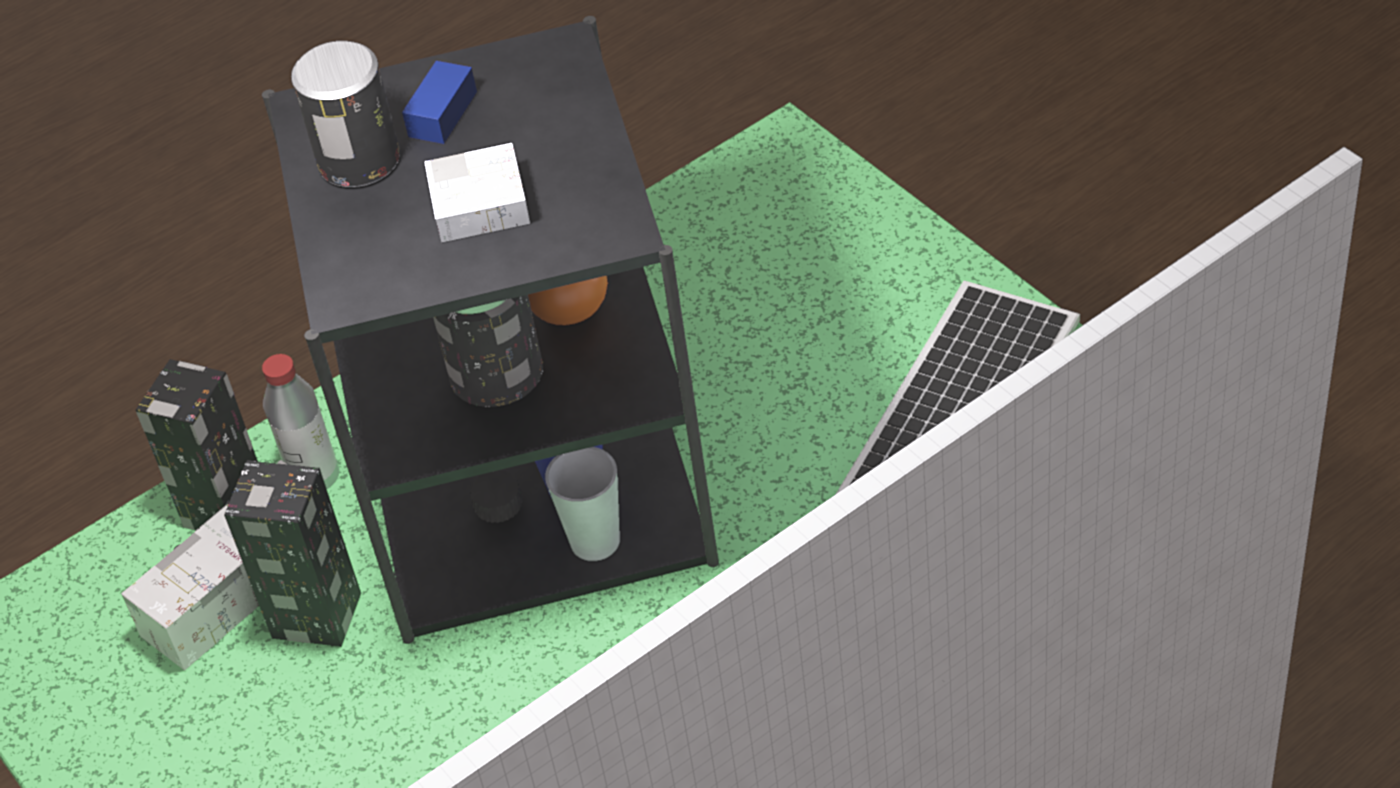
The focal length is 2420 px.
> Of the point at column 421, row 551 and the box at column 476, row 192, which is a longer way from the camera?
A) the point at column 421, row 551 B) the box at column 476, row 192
A) the point at column 421, row 551
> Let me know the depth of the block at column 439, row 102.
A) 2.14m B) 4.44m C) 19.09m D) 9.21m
A) 2.14m
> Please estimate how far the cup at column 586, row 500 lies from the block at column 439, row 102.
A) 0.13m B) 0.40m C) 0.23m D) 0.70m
B) 0.40m
